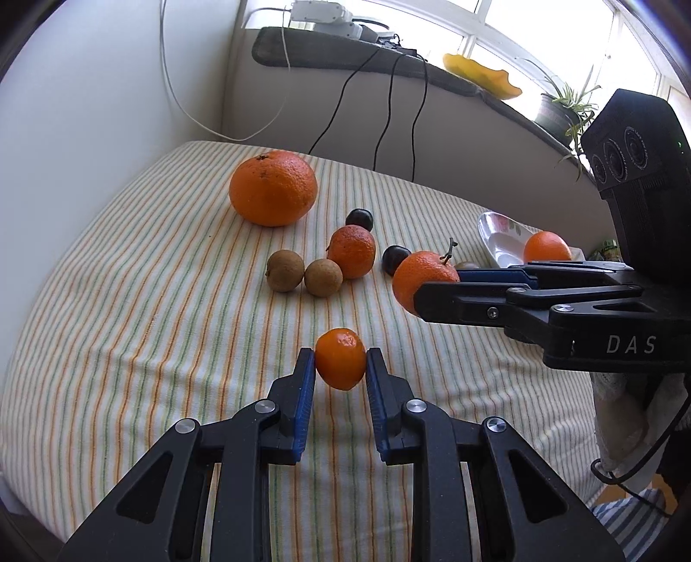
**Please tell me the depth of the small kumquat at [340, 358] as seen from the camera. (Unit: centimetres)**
11.1 cm

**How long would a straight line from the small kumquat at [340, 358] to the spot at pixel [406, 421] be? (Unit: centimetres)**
4.5 cm

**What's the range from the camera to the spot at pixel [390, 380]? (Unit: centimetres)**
9.5 cm

